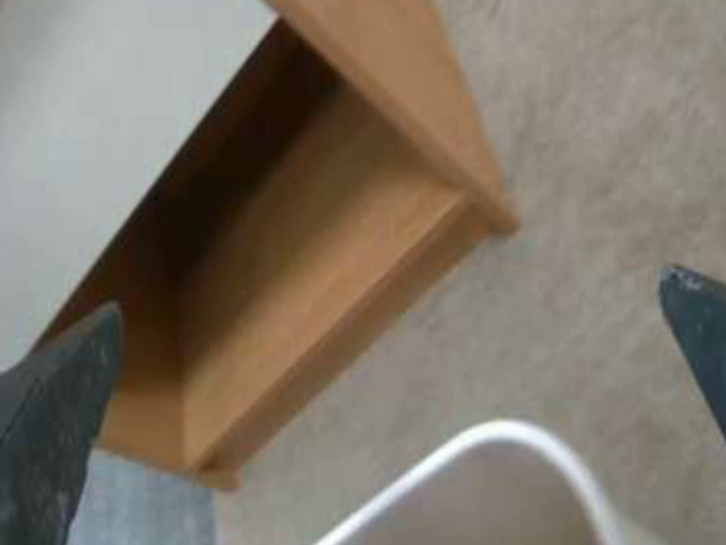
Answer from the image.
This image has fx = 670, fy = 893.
Question: Camera distance of pixel (64, 404)? [millimeters]
Answer: 100

Question: how much further back is pixel (652, 0) compared to pixel (15, 280)
[millimeters]
Answer: 88

Question: Estimate the true distance between pixel (64, 404) and pixel (200, 209). [millimeters]
Answer: 752

Question: Please give distance of pixel (652, 0) from pixel (641, 425). [millimeters]
Answer: 286

Question: Is pixel (641, 425) in front of pixel (200, 209), as seen from the camera?
Answer: Yes

Question: Is pixel (617, 272) in excess of 200 mm from the lens?
Answer: Yes

Question: How far is pixel (606, 303) from me, looking through this camera? [millimeters]
Answer: 538

Question: Could you work out the distance between pixel (606, 303) and pixel (15, 280)? [millimeters]
Answer: 460

